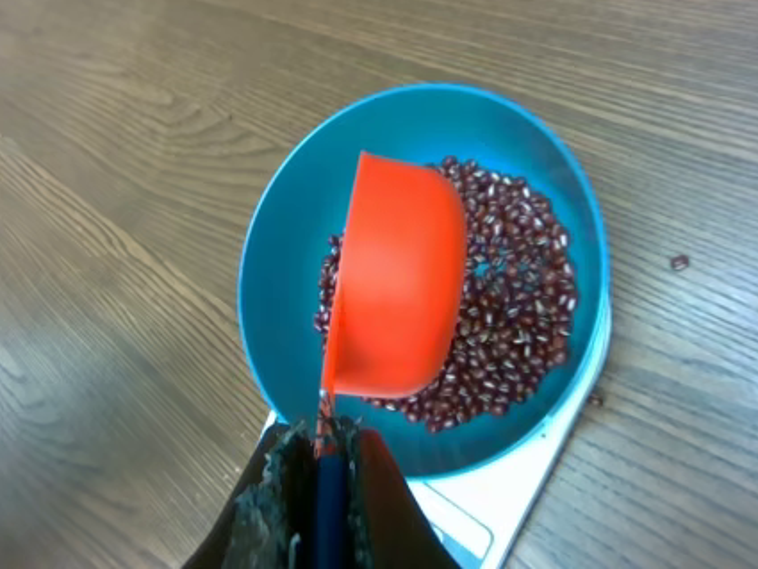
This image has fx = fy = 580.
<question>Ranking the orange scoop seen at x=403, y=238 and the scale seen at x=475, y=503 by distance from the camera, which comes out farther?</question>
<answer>scale</answer>
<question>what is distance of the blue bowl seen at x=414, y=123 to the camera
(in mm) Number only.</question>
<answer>278</answer>
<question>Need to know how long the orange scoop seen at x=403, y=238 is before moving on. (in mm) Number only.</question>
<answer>57</answer>
